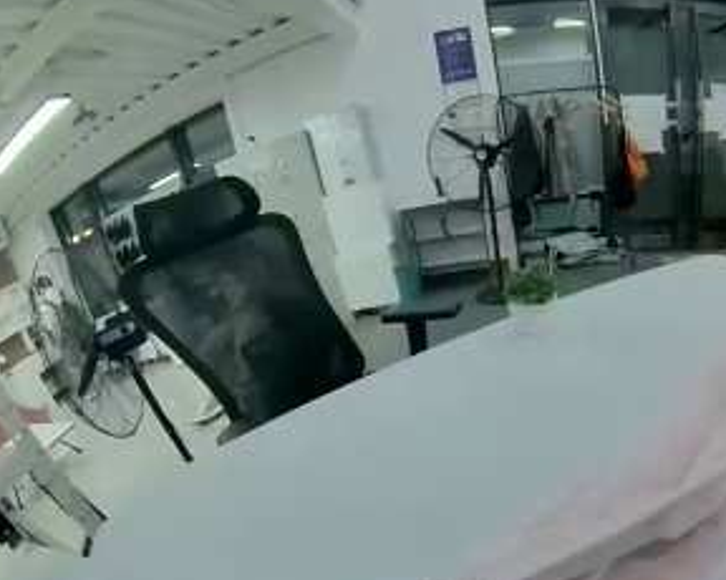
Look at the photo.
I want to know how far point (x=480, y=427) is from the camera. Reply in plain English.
About 32.2 centimetres from the camera.
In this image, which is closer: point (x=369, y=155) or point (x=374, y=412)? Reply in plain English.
It's point (x=374, y=412).
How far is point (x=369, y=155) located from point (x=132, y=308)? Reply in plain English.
Roughly 274.7 centimetres in a straight line.
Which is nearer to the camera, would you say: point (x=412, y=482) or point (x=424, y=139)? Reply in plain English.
Point (x=412, y=482) sits closer.
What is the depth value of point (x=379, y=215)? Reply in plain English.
Roughly 321.6 centimetres.
